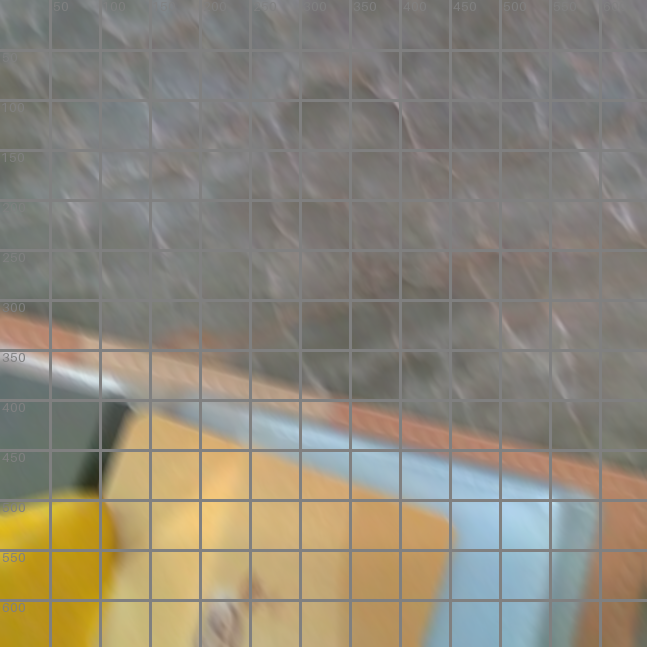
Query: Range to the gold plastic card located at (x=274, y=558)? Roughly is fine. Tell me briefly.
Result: Maybe 10 cm.
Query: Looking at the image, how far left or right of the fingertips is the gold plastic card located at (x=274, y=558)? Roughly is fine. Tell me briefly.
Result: Close to 2 cm left.
